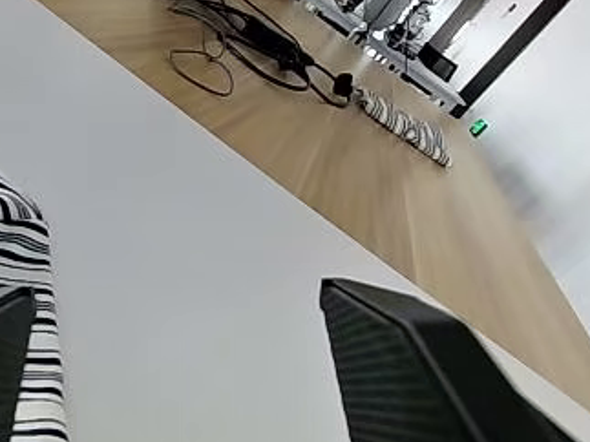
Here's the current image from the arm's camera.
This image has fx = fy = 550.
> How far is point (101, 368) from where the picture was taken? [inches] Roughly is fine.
9 in
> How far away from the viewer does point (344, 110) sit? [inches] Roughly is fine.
35 in
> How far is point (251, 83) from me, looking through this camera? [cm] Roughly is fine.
71 cm
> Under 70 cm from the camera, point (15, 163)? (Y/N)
Y
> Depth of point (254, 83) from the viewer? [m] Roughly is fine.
0.72 m
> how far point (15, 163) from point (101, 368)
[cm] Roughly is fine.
13 cm
